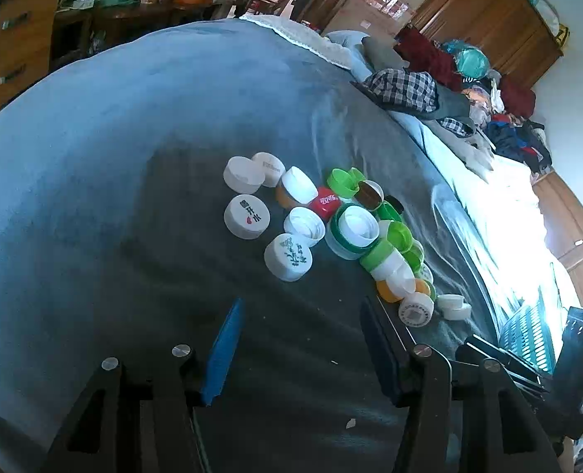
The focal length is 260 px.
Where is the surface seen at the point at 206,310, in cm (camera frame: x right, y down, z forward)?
(-4.3, 3.7, 11.9)

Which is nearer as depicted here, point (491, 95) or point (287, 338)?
point (287, 338)

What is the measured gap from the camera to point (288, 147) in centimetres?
24.9

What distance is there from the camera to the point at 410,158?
50.0 cm

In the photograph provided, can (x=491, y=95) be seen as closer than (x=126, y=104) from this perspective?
No

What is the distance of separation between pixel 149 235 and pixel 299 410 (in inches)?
4.79

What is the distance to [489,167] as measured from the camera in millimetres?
747

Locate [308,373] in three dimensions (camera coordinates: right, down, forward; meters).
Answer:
(0.009, 0.075, 0.124)

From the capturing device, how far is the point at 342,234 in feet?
0.595

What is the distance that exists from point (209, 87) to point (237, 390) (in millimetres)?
287

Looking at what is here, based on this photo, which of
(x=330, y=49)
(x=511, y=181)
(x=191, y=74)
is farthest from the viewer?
(x=511, y=181)

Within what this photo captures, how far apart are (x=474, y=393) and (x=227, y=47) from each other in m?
0.494

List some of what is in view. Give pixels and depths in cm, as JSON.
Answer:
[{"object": "white printed cap", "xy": [288, 256], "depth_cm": 15.3}]

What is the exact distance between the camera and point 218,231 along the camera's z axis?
0.492ft

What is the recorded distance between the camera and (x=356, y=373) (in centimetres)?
13.7

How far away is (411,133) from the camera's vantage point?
2.069 feet

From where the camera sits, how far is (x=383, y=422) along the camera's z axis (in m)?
0.123

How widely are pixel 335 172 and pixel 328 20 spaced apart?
1.583 meters
